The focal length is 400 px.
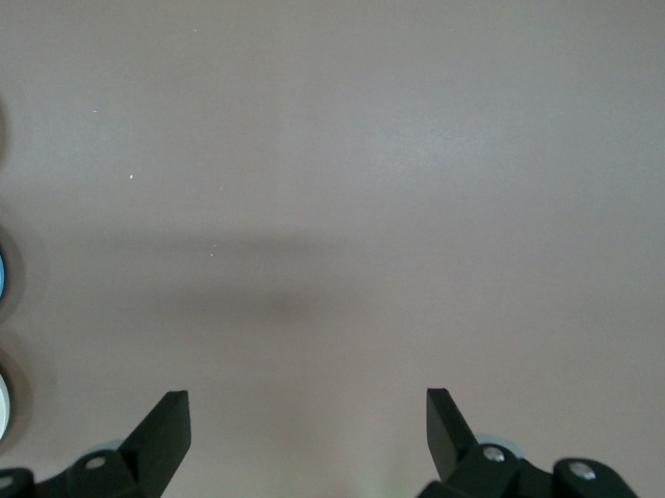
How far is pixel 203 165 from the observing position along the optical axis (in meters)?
0.567

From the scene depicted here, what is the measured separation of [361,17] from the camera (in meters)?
0.526

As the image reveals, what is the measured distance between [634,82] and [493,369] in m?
0.439

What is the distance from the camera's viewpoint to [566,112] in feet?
1.759

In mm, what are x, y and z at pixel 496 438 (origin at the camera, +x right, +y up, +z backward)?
(250, -292, -619)

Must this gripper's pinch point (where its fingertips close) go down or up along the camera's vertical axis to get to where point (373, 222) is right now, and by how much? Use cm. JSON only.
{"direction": "up", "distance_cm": 10.0}

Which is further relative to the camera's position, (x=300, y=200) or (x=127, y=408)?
(x=127, y=408)

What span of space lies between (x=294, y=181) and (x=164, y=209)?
194 mm

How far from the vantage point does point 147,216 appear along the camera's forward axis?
0.583 metres

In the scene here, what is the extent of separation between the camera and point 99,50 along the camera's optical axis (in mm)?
546

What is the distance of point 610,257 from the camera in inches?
22.32

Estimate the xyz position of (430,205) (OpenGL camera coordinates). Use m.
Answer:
(0.134, 0.063, -0.564)

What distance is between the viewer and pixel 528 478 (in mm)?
101

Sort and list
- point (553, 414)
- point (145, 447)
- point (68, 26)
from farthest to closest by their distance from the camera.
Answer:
point (553, 414)
point (68, 26)
point (145, 447)

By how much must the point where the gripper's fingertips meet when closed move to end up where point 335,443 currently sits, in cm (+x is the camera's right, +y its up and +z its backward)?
(1.1, -24.6, -47.0)

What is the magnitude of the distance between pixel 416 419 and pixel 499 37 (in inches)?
22.00

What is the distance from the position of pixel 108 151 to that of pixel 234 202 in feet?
0.634

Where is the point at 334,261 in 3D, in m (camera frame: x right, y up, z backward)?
(-0.002, -0.016, -0.583)

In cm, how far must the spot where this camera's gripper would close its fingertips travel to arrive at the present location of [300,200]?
42.8

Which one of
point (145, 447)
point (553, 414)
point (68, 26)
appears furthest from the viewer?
point (553, 414)

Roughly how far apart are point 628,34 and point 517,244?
301mm

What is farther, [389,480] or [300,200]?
[389,480]

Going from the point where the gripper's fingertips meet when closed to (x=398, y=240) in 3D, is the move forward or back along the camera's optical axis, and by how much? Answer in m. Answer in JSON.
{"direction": "forward", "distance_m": 0.411}

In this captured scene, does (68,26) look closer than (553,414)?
Yes

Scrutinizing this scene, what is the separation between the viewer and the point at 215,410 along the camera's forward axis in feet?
2.069

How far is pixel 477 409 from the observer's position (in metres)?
0.614
